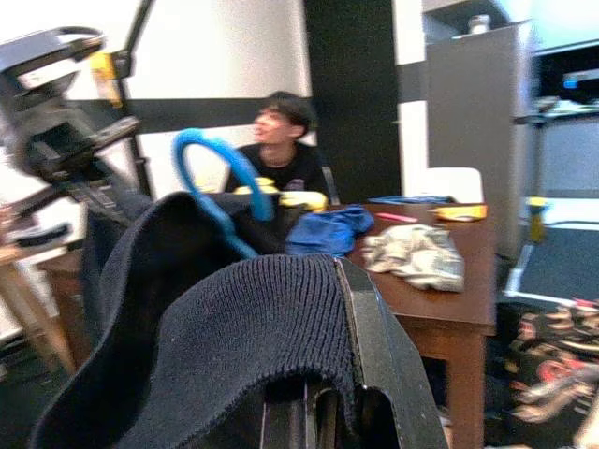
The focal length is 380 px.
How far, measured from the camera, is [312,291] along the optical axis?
8.0cm

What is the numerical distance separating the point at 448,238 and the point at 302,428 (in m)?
0.830

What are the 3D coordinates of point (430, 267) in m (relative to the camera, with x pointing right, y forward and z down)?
(0.228, 0.663, 0.080)

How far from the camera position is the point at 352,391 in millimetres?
63

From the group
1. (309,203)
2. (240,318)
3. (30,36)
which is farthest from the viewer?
(309,203)

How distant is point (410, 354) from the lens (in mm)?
76

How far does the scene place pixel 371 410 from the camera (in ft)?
0.206

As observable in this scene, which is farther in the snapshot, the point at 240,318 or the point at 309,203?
the point at 309,203

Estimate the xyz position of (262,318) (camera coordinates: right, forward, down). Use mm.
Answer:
(-8, 81, 21)

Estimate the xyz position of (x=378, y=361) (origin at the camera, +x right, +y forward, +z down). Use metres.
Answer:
(0.014, 0.067, 0.025)

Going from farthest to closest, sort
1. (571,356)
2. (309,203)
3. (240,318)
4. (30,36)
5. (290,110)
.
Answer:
(290,110), (309,203), (571,356), (30,36), (240,318)

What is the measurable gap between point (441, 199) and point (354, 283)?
138.4 cm

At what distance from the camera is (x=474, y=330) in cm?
52.4

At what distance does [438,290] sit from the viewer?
0.617m

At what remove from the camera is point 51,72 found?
254mm

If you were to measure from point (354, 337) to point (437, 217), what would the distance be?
0.974 meters

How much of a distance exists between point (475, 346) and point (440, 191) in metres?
0.954

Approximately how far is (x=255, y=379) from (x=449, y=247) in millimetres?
774

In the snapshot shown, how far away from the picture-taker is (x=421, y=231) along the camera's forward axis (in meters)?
0.756

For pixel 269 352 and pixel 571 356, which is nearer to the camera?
pixel 269 352

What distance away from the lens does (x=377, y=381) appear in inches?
2.49

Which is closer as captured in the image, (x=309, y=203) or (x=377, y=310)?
(x=377, y=310)

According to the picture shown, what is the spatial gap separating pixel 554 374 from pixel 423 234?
31.7 centimetres
